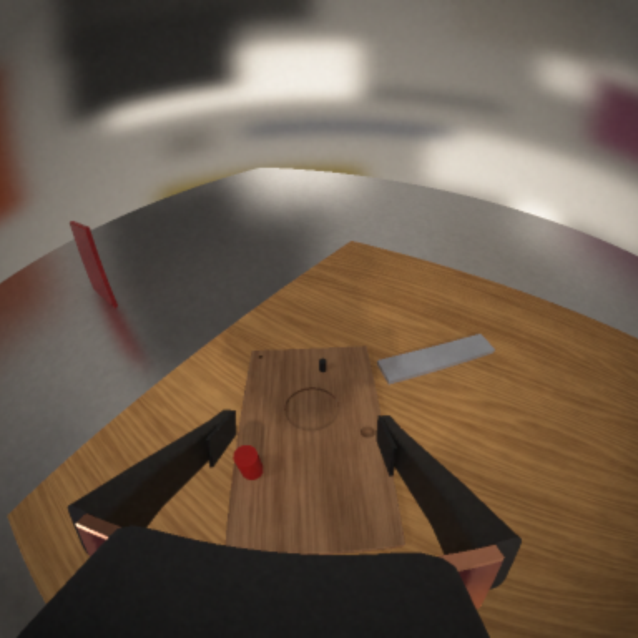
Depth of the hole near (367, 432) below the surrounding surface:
0.5 cm
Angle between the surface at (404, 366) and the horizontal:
1 deg
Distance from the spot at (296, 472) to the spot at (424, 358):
15.7 cm
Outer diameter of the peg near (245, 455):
1.6 cm
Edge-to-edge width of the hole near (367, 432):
1.1 cm
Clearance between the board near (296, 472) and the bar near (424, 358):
0.7 cm
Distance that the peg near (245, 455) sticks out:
2.1 cm
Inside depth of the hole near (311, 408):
0.3 cm
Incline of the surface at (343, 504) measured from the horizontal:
0 deg
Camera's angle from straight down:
53 deg
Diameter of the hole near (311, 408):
4.2 cm
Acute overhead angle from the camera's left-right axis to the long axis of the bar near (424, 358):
15 deg
